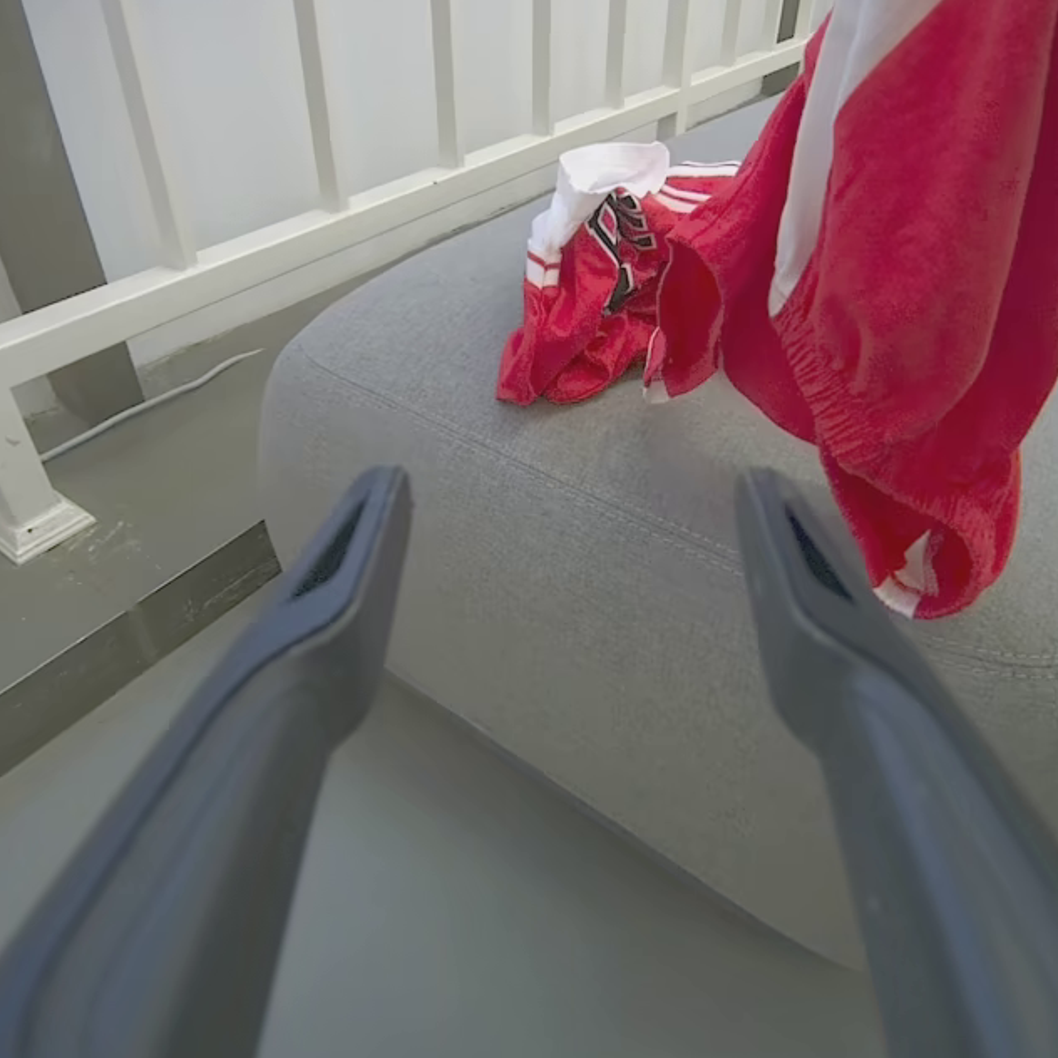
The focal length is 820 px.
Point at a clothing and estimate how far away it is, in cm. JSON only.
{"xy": [621, 201], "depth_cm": 42.9}
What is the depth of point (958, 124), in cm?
20.8
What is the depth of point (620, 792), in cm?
48.2
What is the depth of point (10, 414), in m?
0.664
